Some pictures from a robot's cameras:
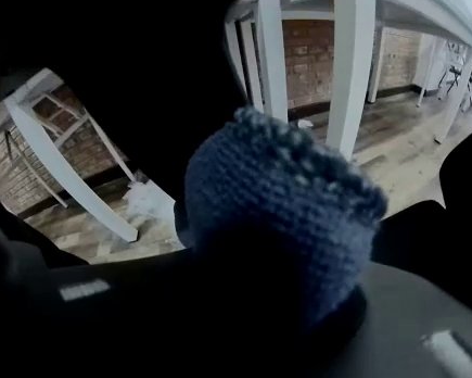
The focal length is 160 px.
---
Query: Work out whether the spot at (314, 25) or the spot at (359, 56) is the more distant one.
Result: spot at (314, 25)
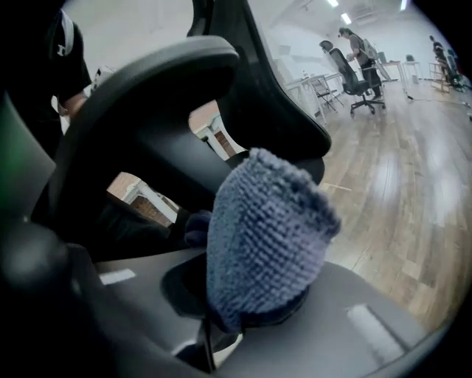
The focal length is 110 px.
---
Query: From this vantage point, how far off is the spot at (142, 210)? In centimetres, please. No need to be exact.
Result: 137
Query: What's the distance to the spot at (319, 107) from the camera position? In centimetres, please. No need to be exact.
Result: 182
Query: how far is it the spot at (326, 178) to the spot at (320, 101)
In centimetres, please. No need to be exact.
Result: 257
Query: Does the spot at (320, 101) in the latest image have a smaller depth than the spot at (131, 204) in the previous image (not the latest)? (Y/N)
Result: N
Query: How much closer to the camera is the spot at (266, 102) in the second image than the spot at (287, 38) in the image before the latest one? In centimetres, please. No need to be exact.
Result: 46
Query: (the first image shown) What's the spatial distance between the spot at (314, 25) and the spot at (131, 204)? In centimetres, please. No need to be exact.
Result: 150
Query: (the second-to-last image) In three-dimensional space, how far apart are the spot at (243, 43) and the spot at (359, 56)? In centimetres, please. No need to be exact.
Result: 73
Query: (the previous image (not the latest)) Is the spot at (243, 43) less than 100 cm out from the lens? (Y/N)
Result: Y
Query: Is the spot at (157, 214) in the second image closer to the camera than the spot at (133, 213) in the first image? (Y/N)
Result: N
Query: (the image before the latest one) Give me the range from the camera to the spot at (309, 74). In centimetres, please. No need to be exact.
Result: 87
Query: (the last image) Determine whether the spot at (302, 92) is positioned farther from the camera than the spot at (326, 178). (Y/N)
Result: Y
